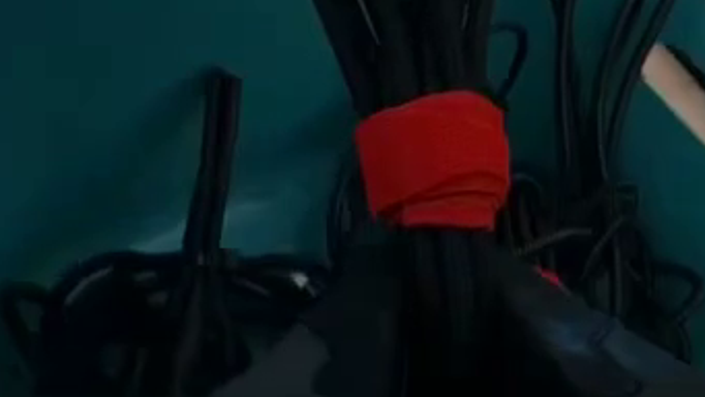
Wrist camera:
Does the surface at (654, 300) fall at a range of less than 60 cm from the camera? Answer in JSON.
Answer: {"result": true}
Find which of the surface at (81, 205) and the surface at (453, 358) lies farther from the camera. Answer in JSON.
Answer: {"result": "surface at (81, 205)"}
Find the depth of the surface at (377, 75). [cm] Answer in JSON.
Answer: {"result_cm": 9.8}
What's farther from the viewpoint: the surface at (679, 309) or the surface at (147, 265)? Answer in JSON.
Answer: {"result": "surface at (679, 309)"}
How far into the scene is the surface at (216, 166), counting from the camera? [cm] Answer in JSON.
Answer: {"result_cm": 18.9}
